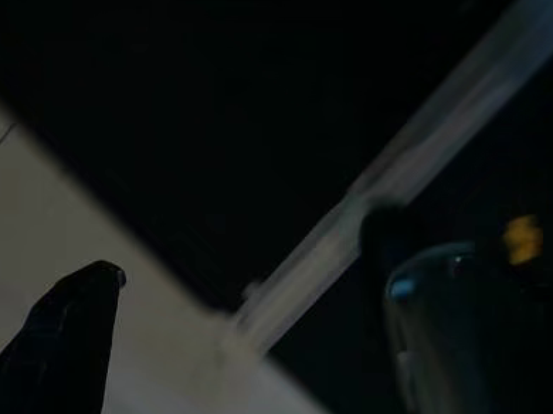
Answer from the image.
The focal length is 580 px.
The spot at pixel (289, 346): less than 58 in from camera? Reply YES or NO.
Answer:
YES
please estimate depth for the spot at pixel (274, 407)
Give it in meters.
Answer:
0.80
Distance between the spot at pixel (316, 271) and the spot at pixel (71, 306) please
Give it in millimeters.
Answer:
636
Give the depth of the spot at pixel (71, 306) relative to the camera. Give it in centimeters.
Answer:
8
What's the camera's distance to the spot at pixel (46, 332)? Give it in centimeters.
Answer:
8
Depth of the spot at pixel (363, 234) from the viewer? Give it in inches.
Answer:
28
